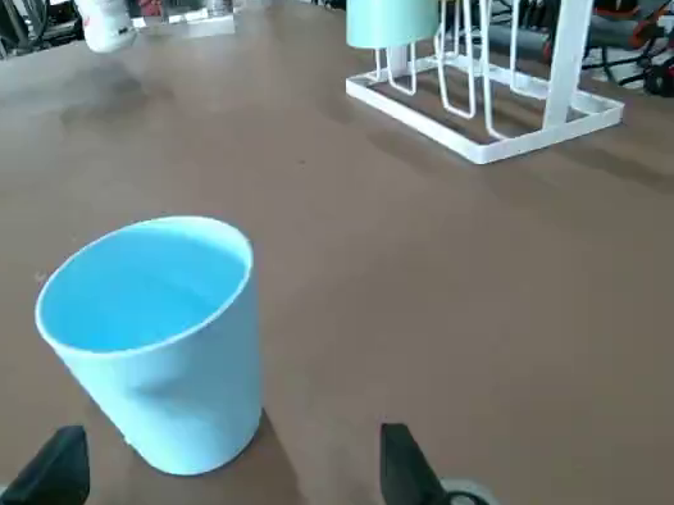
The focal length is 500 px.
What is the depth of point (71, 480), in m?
0.128
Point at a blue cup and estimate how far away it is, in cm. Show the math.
Position in the image: (149, 314)
Opposite edges: (103, 237), (256, 426)
Apparent size = sqrt((256 - 103)^2 + (426 - 237)^2) = 243 px
True size ≈ 9.9 cm
Depth = focal length * true size / apparent size = 500 * 9.9 / 243 = 20.4 cm
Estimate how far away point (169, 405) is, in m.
0.165
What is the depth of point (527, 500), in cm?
17.3
